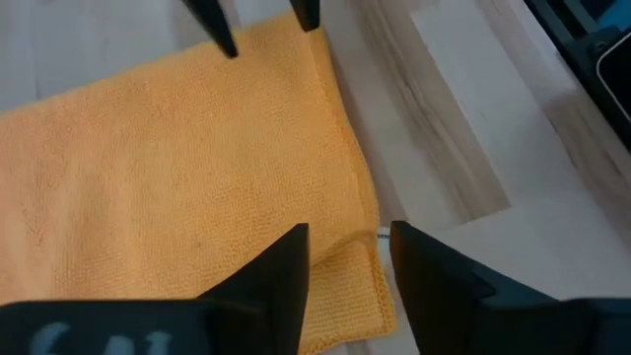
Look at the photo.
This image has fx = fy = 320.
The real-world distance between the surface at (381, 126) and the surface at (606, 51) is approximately 10 cm.
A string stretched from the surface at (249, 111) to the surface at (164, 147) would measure 5 cm.
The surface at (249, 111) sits 17 cm from the camera.
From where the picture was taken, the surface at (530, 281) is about 13 cm away.
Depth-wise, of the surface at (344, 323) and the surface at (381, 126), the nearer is the surface at (344, 323).
